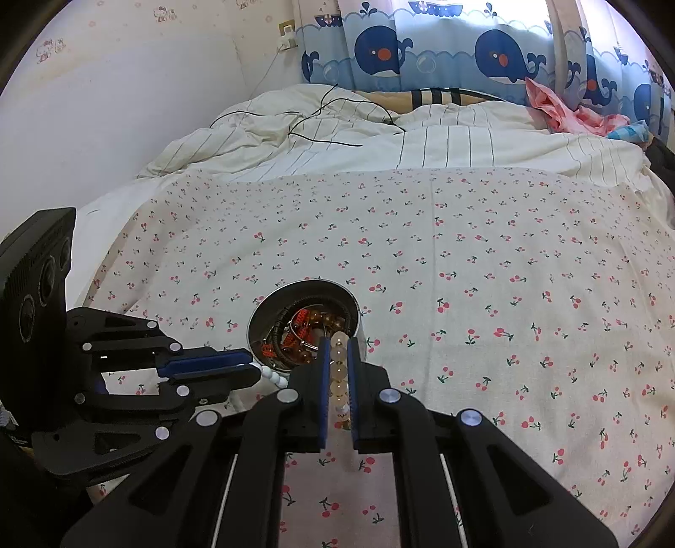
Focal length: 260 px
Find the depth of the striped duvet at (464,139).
49.7cm
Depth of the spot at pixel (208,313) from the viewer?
29.6cm
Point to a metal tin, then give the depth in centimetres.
(359,316), 20.4cm
